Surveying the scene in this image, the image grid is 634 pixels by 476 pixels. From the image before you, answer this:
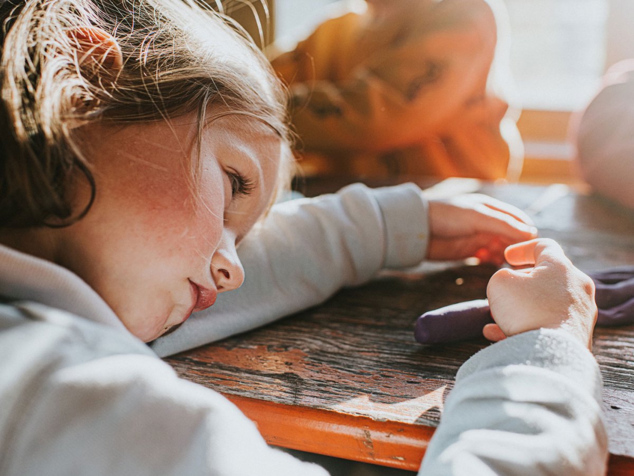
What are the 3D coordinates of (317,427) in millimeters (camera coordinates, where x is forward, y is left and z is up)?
(287, 0, -102)

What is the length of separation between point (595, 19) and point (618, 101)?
49.3 inches

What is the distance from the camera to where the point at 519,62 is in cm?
194

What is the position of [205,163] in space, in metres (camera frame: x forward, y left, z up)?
(0.31, 0.07, 0.04)

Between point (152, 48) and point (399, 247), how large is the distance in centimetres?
28

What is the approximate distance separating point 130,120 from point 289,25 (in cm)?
147

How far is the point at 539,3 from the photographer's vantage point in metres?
1.83

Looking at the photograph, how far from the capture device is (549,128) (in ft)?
6.21

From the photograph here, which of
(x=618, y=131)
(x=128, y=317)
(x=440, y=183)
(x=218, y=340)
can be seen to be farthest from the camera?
(x=440, y=183)

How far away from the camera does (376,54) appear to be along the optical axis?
1.03 metres

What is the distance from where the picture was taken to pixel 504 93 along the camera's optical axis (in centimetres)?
106

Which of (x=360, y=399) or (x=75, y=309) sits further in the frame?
(x=360, y=399)

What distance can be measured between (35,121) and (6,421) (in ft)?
0.42

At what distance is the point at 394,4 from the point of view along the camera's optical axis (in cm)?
109

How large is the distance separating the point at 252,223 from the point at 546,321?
0.21 m

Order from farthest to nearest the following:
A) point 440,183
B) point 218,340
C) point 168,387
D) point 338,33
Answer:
point 338,33
point 440,183
point 218,340
point 168,387

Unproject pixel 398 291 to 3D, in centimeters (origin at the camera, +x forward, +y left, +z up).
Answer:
(48, -7, -5)

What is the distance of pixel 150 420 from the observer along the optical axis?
22cm

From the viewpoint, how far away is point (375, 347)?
0.36m

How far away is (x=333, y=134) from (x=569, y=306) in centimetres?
72

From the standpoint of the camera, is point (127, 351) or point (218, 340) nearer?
point (127, 351)

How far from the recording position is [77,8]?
0.31m

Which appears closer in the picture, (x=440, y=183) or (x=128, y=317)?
(x=128, y=317)
